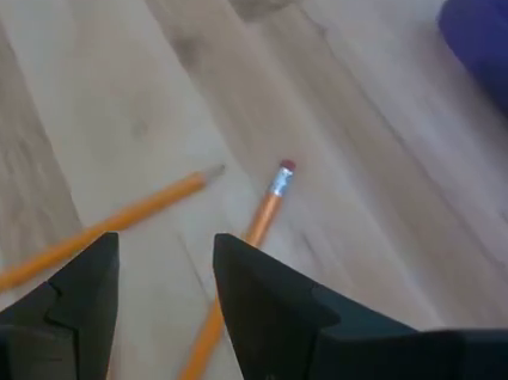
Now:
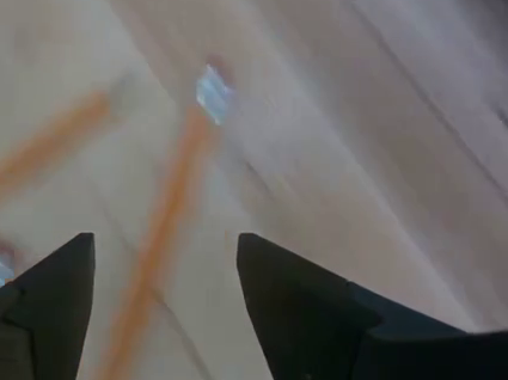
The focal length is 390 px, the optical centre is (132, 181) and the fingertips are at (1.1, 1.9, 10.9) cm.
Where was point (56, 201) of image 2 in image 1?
[150, 251]
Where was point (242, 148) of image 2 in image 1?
[300, 224]
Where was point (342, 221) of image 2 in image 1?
[376, 290]
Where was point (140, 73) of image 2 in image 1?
[226, 161]
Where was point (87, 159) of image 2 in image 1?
[180, 223]
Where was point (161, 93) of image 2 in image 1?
[242, 176]
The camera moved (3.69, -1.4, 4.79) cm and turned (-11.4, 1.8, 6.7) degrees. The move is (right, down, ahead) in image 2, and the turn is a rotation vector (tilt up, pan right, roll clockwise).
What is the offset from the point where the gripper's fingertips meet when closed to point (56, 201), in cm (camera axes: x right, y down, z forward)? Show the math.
In image 1: (150, 251)
Lens distortion: small
Corrected for the turn = (150, 251) rotated by (11.4, -1.8, -6.7) degrees = (141, 171)
Disparity in x = 141 - 56 = 85 px
Pixels from centre = 141 - 132 = 9 px
Depth = (focal length * move right - pixels from centre * move ahead) / disparity = (390 * 3.69 - 9 * 4.79) / 85 = (1439.1 - 43.11) / 85 = 1395.99 / 85 = 16.4 cm
Right of the camera = (x - centre x) * depth / focal length = (56 - 132) * 16.4 / 390 = -3.2 cm
Down from the camera = (y - centre y) * depth / focal length = (201 - 181) * 16.4 / 390 = 0.8 cm
Offset = (right, down, depth) - fingertips = (-3.2, 0.8, 16.4) - (1.1, 1.9, 10.9) = (-4.3, -1.1, 5.5) cm
Between the fingers? no
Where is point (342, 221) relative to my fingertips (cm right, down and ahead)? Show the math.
In image 1: (376, 290)
Lens distortion: small
Corrected for the turn = (376, 290) rotated by (11.4, -1.8, -6.7) degrees = (359, 182)
Disparity in y = 182 - 221 = -39 px
Pixels from centre = 182 - 181 = 1 px
Depth = (focal length * move down - pixels from centre * move ahead) / disparity = (390 * (-1.4) - 1 * 4.79) / (-39) = (-546 - 4.79) / (-39) = -550.79 / (-39) = 14.1 cm
Right of the camera = (x - centre x) * depth / focal length = (342 - 132) * 14.1 / 390 = 7.6 cm
Down from the camera = (y - centre y) * depth / focal length = (221 - 181) * 14.1 / 390 = 1.4 cm
Offset = (right, down, depth) - fingertips = (7.6, 1.4, 14.1) - (1.1, 1.9, 10.9) = (6.5, -0.5, 3.2) cm
Between the fingers? no
